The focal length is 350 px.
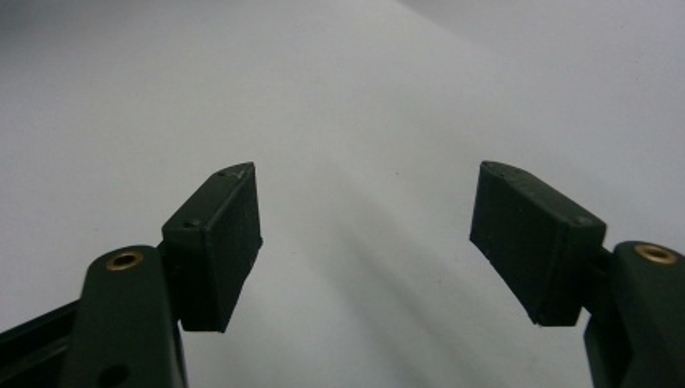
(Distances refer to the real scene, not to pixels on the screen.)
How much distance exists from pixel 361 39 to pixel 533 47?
0.367 feet

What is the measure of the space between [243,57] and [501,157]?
174mm

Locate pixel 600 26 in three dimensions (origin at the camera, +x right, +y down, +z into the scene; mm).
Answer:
(171, -110, 230)

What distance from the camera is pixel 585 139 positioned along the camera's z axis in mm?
189

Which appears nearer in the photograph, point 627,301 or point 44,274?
point 627,301

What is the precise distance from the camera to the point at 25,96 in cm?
22.7

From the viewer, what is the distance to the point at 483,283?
15.4 centimetres

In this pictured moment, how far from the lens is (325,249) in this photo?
0.546 ft

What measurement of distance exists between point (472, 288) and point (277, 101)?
0.150m

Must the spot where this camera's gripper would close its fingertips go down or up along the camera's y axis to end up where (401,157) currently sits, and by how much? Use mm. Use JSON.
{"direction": "up", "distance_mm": 26}

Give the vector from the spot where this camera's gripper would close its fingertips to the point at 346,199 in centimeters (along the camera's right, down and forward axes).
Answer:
(-0.6, -0.4, 6.6)

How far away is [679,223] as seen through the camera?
0.163m

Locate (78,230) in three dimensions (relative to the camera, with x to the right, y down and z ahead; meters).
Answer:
(-0.135, 0.019, 0.178)

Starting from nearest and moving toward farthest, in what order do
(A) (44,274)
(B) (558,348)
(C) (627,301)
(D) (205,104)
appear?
(C) (627,301)
(B) (558,348)
(A) (44,274)
(D) (205,104)

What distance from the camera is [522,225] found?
0.084 m

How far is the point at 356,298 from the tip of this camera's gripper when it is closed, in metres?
0.058

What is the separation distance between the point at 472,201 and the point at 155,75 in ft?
0.695

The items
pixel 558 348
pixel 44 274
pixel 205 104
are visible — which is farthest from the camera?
pixel 205 104

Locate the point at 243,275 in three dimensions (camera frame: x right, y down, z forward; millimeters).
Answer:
(-26, 21, 91)

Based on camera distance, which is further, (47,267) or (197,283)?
(47,267)

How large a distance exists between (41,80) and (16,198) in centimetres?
9.4

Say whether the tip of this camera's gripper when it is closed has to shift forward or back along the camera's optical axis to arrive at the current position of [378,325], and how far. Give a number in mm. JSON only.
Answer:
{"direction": "forward", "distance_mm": 36}

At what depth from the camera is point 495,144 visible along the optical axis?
190 mm

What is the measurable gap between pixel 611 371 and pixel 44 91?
0.310 metres

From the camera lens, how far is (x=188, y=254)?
0.071 meters

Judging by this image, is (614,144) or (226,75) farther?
(226,75)

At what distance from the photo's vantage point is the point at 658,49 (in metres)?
0.217
